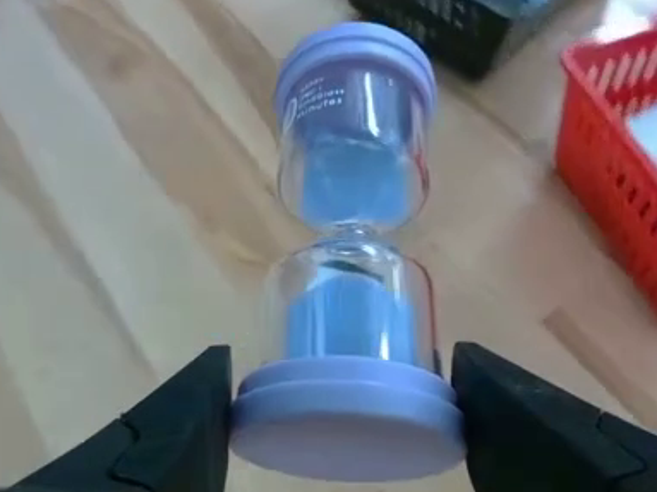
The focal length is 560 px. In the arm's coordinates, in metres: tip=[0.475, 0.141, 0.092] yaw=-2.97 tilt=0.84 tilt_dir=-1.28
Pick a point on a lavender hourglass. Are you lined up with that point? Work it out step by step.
Lavender hourglass: pixel (345, 258)
Going straight down, the gripper lands at: (354, 375)
Gap right in the picture ≈ 0.000 m
Gap up in the picture ≈ 0.016 m
Picture right, in the arm's axes = (cos(yaw), sin(yaw)) = (cos(-2.97), sin(-2.97)) = (-0.985, -0.171)
Picture up, in the arm's axes = (-sin(yaw), cos(yaw)) = (0.171, -0.985)
Move = gap right * picture right + gap up * picture up = 0.000 * (-0.985, -0.171) + 0.016 * (0.171, -0.985) = (0.003, -0.016) m
New position = tip + move = (0.475, 0.141) + (0.003, -0.016) = (0.478, 0.125) m
Length of the move = sqrt(0.003^2 + (-0.016)^2) = 0.016 m
Lined up (within 0.02 m)? 0.016 < 0.02, so yes
